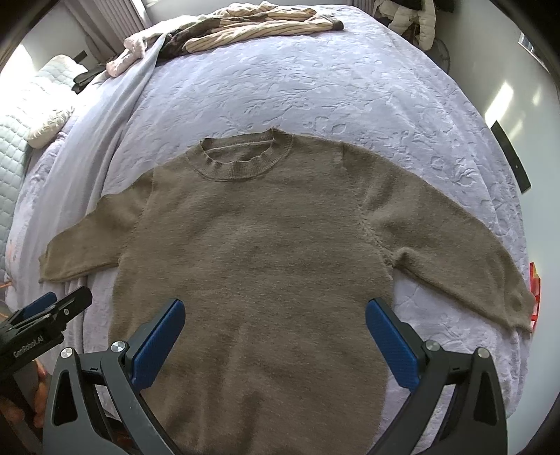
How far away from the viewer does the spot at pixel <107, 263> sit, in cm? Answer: Approximately 29.5 cm
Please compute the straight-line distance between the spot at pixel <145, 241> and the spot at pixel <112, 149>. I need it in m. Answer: Approximately 0.313 m
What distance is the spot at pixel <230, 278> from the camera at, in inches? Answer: Approximately 10.0 in
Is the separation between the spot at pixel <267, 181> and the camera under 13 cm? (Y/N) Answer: N
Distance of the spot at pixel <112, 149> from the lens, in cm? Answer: Approximately 38.3 cm
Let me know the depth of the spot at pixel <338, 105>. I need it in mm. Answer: Approximately 315 mm
